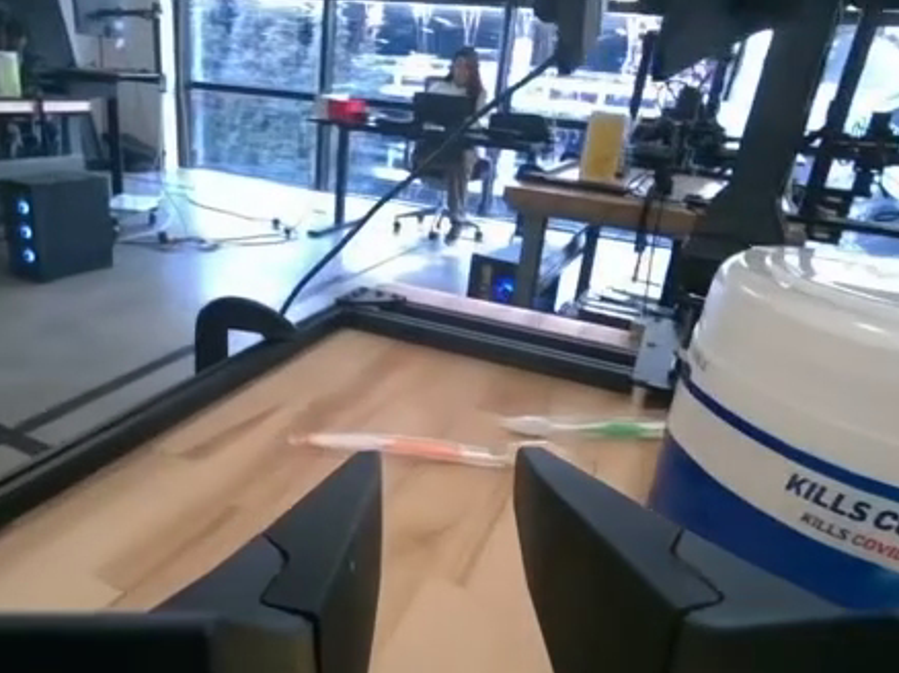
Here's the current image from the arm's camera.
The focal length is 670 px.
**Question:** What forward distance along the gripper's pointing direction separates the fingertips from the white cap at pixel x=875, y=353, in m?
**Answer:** ~0.032 m

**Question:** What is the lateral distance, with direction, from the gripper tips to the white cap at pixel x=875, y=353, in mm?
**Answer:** right by 89 mm

